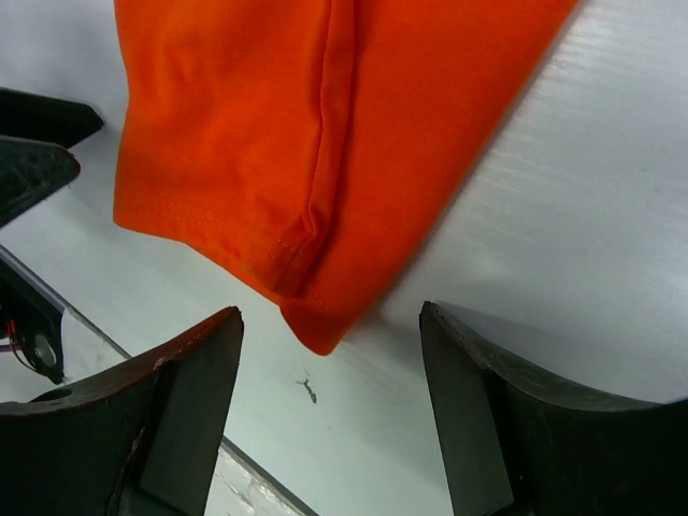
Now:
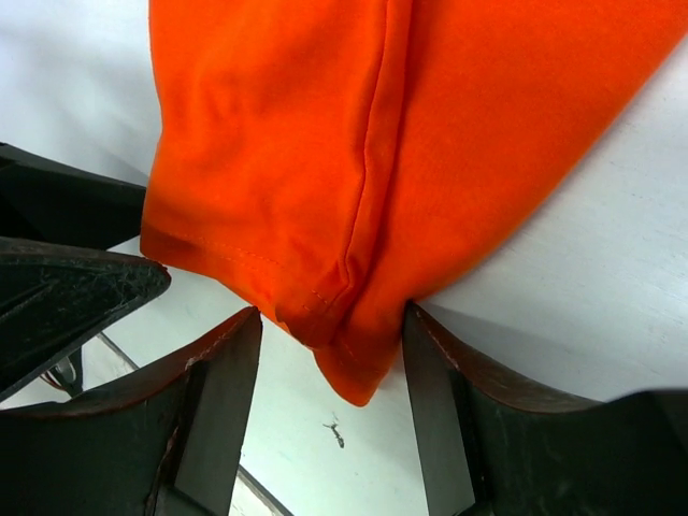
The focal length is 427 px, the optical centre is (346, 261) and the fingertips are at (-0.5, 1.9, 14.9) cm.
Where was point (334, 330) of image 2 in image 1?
[301, 281]
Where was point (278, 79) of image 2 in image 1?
[238, 38]
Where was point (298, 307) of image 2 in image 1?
[264, 257]
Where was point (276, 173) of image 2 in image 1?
[240, 132]
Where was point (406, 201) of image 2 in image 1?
[363, 151]
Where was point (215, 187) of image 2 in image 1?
[183, 149]
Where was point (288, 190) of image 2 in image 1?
[252, 149]
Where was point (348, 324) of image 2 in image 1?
[317, 277]
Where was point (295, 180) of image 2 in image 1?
[258, 137]
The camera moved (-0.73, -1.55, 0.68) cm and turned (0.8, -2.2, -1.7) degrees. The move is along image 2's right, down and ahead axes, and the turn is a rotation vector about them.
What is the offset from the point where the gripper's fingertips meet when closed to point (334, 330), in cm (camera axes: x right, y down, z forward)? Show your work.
Same point in image 1: (301, 281)
Lens distortion: small
Corrected for the turn = (301, 281) rotated by (-0.8, 2.2, 1.7) degrees = (317, 286)
Disparity in y = 286 - 330 = -44 px
Pixels from centre = 286 - 261 = 25 px
Depth = (focal length · move down - pixels from centre · move ahead) / disparity = (427 · (-1.55) - 25 · 0.68) / (-44) = (-661.85 - 17) / (-44) = -678.85 / (-44) = 15.4 cm
Right of the camera = (x - centre x) · depth / focal length = (334 - 346) · 15.4 / 427 = -0.4 cm
Down from the camera = (y - centre y) · depth / focal length = (330 - 261) · 15.4 / 427 = 2.5 cm
Offset = (right, down, depth) - fingertips = (-0.4, 2.5, 15.4) - (-0.5, 1.9, 14.9) = (0.1, 0.6, 0.5) cm
Would closing now pinch that exact spot? yes
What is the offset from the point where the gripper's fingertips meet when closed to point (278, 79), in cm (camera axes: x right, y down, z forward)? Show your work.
Same point in image 1: (238, 38)
Lens distortion: small
Corrected for the turn = (238, 38) rotated by (-0.8, 2.2, 1.7) degrees = (262, 45)
Disparity in y = 45 - 79 = -34 px
Pixels from centre = 45 - 261 = -216 px
Depth = (focal length · move down - pixels from centre · move ahead) / disparity = (427 · (-1.55) - (-216) · 0.68) / (-34) = (-661.85 - (-146.88)) / (-34) = -514.97 / (-34) = 15.1 cm
Right of the camera = (x - centre x) · depth / focal length = (278 - 346) · 15.1 / 427 = -2.4 cm
Down from the camera = (y - centre y) · depth / focal length = (79 - 261) · 15.1 / 427 = -6.4 cm
Offset = (right, down, depth) - fingertips = (-2.4, -6.4, 15.1) - (-0.5, 1.9, 14.9) = (-1.9, -8.3, 0.2) cm
Would closing now pinch that exact spot? no
